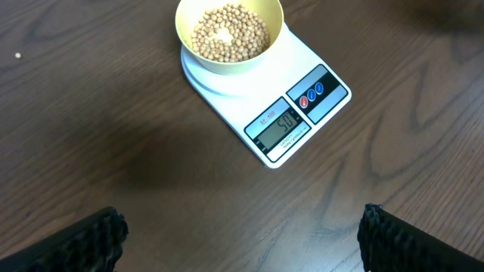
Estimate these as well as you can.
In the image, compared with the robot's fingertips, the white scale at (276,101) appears higher.
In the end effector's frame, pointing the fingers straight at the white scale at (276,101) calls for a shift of 4.1 centimeters to the right and 2.4 centimeters down.
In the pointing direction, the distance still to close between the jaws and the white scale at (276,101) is 22.4 centimeters.
